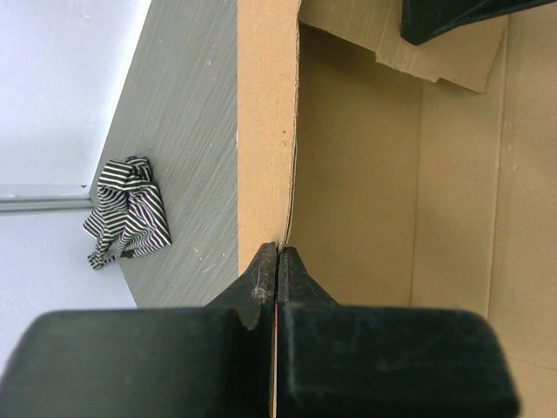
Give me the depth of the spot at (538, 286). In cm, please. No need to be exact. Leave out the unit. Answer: 23
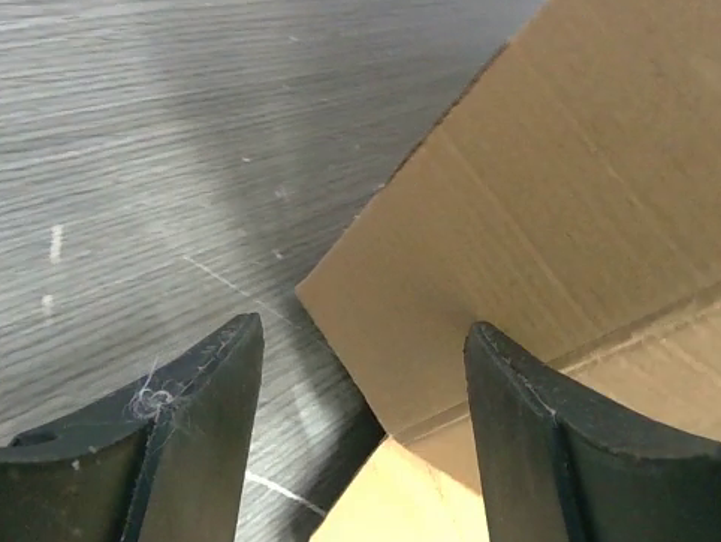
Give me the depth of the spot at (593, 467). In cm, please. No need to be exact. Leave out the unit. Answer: 6
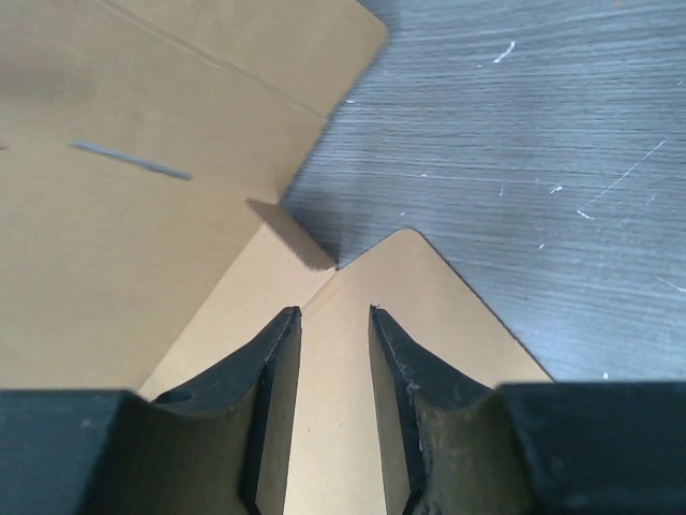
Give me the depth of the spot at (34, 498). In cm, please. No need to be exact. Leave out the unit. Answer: 3
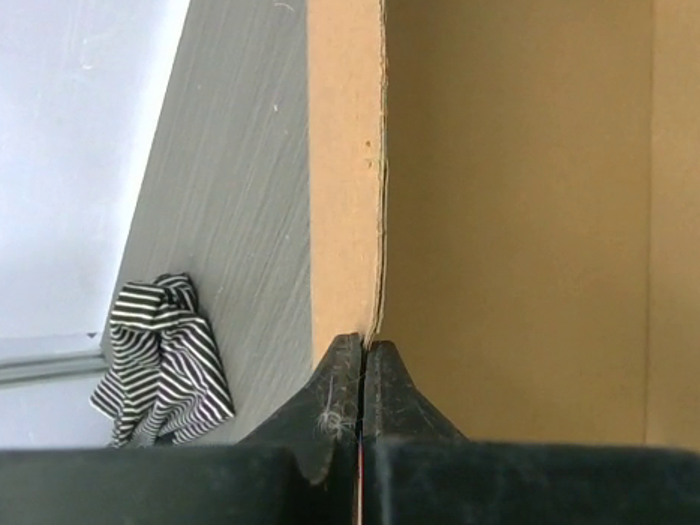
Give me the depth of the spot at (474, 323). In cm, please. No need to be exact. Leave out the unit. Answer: 22
